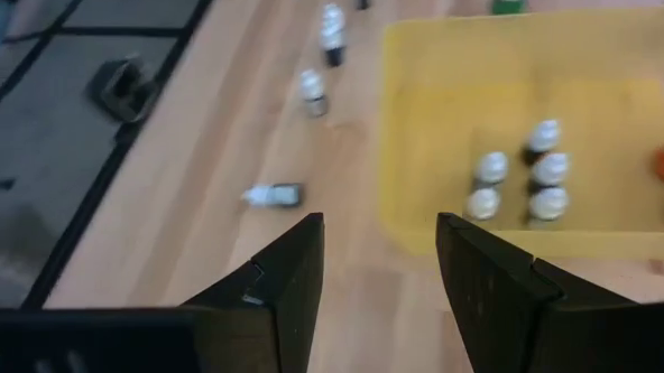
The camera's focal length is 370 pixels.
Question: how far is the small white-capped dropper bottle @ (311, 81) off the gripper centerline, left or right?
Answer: Probably 0.046m to the left.

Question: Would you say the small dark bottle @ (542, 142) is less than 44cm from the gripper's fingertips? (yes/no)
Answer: yes

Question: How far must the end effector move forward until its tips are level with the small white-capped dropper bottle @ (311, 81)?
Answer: The small white-capped dropper bottle @ (311, 81) is 0.227m ahead.

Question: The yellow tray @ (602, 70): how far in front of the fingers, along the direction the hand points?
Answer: 0.242m more.

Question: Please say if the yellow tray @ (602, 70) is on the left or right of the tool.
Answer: Right, that's it.

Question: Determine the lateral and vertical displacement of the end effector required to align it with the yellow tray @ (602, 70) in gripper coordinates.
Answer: The in-plane displacement from the gripper axis to the yellow tray @ (602, 70) amounts to 0.215m to the right and 0.025m up.

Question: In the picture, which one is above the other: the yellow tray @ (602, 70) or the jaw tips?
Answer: In the picture, the yellow tray @ (602, 70) is above the jaw tips.

